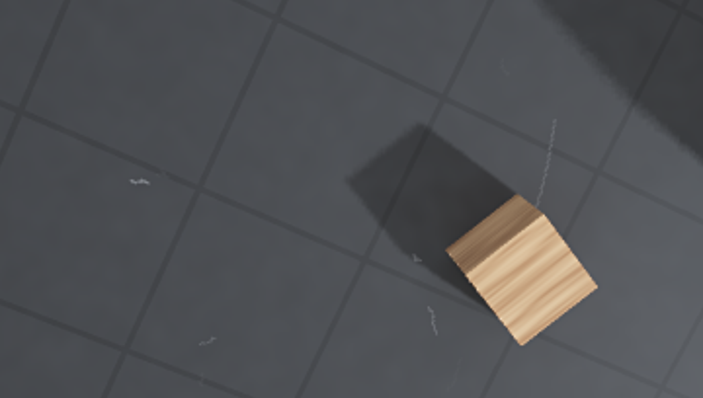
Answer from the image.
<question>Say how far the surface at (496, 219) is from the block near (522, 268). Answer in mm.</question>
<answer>25</answer>
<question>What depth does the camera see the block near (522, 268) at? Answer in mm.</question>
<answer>343</answer>
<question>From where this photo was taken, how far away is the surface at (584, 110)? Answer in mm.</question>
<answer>366</answer>
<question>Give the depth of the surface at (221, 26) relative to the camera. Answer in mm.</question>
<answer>346</answer>
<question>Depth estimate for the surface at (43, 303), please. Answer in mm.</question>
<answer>357</answer>
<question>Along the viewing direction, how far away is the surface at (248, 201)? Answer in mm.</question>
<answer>359</answer>
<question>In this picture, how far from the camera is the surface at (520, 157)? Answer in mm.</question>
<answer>367</answer>
